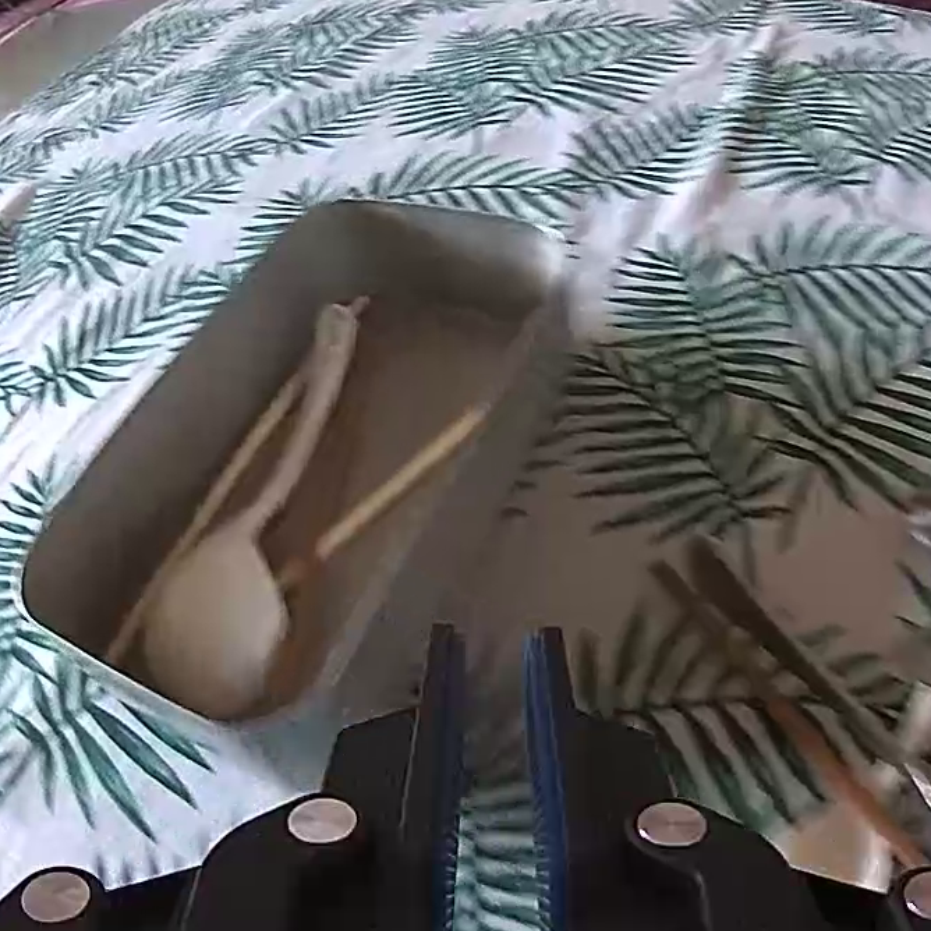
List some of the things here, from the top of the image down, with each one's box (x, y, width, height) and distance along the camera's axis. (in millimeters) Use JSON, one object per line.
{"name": "gray metal tray", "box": [22, 202, 545, 523], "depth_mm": 352}
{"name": "white spoon", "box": [142, 304, 216, 417], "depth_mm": 265}
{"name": "wooden chopstick", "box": [652, 562, 278, 306], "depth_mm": 249}

